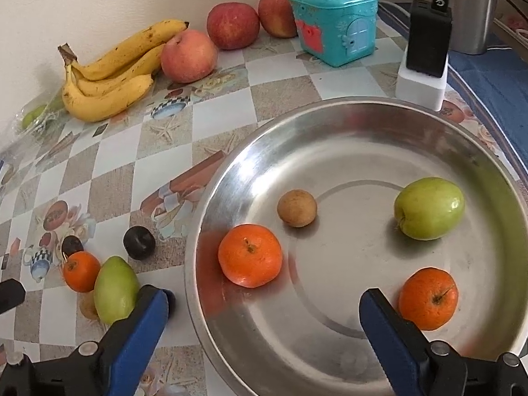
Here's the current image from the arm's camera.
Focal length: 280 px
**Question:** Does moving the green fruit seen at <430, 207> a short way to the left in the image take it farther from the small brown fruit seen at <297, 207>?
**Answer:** No.

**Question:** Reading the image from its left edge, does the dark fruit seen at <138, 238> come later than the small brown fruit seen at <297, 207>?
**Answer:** No.

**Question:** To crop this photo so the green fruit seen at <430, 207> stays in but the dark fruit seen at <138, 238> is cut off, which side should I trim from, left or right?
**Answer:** Left.

